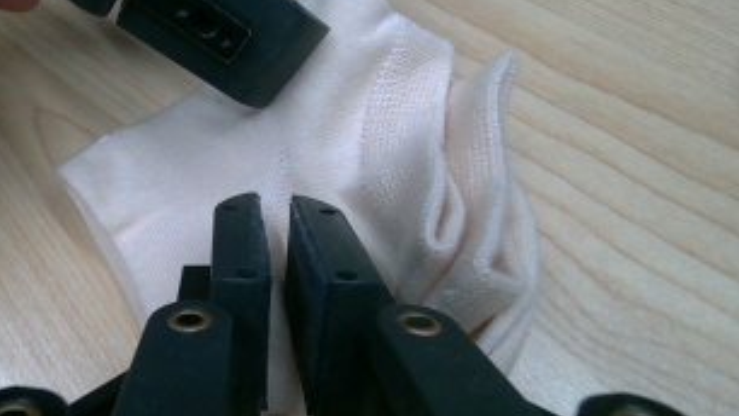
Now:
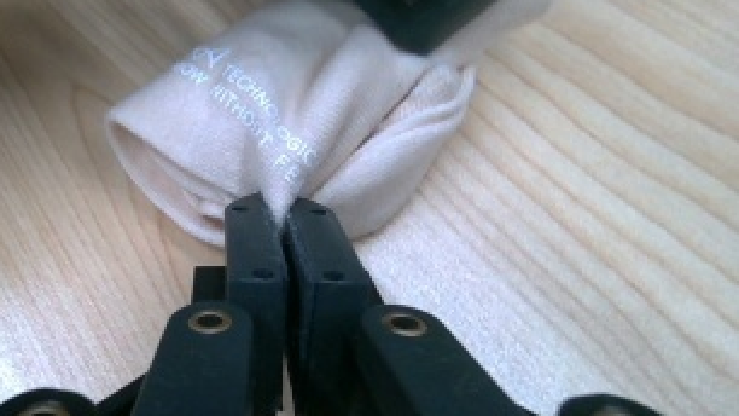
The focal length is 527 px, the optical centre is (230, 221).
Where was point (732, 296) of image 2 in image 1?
[624, 230]
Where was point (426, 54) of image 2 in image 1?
moved
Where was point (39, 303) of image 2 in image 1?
[17, 303]
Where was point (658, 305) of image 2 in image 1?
[562, 245]
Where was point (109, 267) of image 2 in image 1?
[78, 264]
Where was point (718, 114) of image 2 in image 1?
[604, 77]
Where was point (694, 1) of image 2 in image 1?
out of view
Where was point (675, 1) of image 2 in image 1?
out of view
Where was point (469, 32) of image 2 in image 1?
moved
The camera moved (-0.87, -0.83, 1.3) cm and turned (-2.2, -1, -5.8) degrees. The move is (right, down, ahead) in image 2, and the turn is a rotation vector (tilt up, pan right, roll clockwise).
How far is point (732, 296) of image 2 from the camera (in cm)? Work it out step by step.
In image 1: (624, 230)
Lens distortion: small
Without the rotation = (624, 230) rotated by (2.2, 1, 5.8) degrees = (636, 251)
Disparity in x = 636 - 732 = -96 px
Pixels from centre = 636 - 230 = 406 px
Depth = (focal length × move right - pixels from centre × move ahead) / disparity = (527 × (-0.87) - 406 × 1.3) / (-96) = (-458.49 - 527.8) / (-96) = -986.29 / (-96) = 10.3 cm
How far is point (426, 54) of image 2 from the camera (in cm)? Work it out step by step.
In image 1: it moved, so can't triangulate
Depth by eye ≈ 10.2 cm
